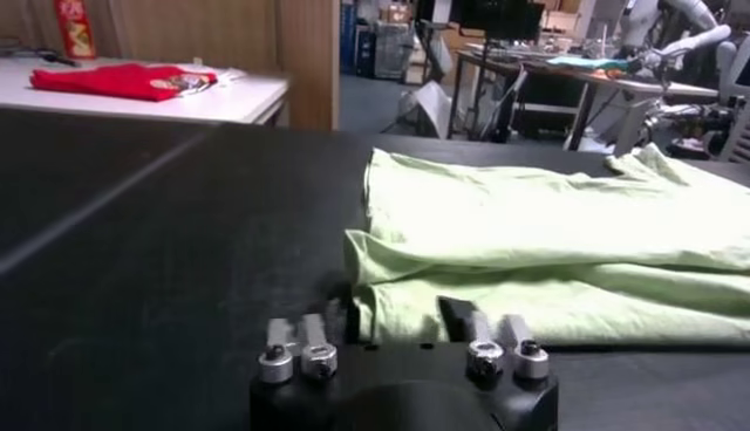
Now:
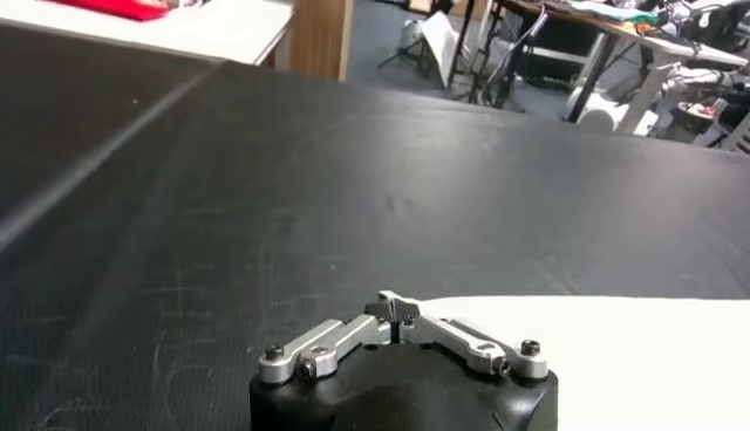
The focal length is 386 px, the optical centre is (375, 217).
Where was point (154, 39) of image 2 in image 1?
[166, 112]
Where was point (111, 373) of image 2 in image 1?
[111, 327]
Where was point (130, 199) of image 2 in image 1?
[136, 219]
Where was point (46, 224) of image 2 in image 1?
[68, 237]
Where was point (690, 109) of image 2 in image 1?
[685, 144]
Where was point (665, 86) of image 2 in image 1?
[648, 123]
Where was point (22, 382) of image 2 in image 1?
[43, 334]
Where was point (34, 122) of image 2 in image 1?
[65, 173]
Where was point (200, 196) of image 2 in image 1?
[194, 214]
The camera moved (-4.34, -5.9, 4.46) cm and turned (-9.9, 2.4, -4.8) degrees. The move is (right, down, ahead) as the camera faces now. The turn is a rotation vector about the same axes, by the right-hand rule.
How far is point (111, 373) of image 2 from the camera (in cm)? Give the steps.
Same point in image 1: (111, 327)
Lens distortion: small
Corrected for the turn = (111, 327) rotated by (9.9, -2.4, 4.8) degrees = (89, 237)
Parallax in y = 237 - 373 = -136 px
Pixels from centre = 237 - 217 = 20 px
Depth = (focal length * move down - pixels from centre * move ahead) / parallax = (386 * (-5.9) - 20 * 4.46) / (-136) = (-2277.4 - 89.2) / (-136) = -2366.6 / (-136) = 17.4 cm
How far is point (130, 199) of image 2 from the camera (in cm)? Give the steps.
Same point in image 1: (136, 219)
Lens distortion: small
Corrected for the turn = (136, 219) rotated by (9.9, -2.4, 4.8) degrees = (112, 129)
Parallax in y = 129 - 199 = -70 px
Pixels from centre = 129 - 217 = -88 px
Depth = (focal length * move down - pixels from centre * move ahead) / parallax = (386 * (-5.9) - (-88) * 4.46) / (-70) = (-2277.4 - (-392.48)) / (-70) = -1884.92 / (-70) = 26.9 cm
